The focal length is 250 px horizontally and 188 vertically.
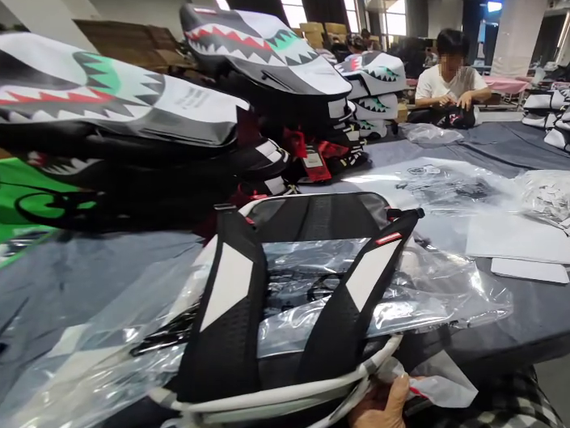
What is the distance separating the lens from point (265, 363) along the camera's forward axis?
346mm

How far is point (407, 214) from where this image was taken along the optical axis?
50.2cm

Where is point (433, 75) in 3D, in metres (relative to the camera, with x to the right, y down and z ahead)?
(0.820, -1.218, 1.484)

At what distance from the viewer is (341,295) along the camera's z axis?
1.215 ft

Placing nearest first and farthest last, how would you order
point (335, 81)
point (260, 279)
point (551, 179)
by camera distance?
point (260, 279) < point (551, 179) < point (335, 81)

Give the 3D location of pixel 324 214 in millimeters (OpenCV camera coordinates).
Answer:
(68, 1, 584)

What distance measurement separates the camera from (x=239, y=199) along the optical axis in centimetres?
80.1

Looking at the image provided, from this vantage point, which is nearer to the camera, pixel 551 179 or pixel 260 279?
pixel 260 279

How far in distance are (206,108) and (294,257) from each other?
0.640 meters

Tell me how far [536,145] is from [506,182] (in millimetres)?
592

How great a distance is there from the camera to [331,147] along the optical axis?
989mm

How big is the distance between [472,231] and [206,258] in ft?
1.738

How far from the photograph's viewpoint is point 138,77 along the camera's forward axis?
91.7 centimetres

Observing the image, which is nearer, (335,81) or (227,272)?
(227,272)

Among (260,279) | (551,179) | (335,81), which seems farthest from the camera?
(335,81)

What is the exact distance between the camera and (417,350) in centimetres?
36.2

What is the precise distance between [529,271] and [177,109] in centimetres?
102.0

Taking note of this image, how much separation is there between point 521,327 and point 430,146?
1.164 m

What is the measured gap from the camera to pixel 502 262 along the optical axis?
42.3 cm

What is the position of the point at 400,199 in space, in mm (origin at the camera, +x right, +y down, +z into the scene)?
(305, -63, 757)

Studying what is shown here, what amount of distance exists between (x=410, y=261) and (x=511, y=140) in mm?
1258

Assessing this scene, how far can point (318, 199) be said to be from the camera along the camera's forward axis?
2.072 feet
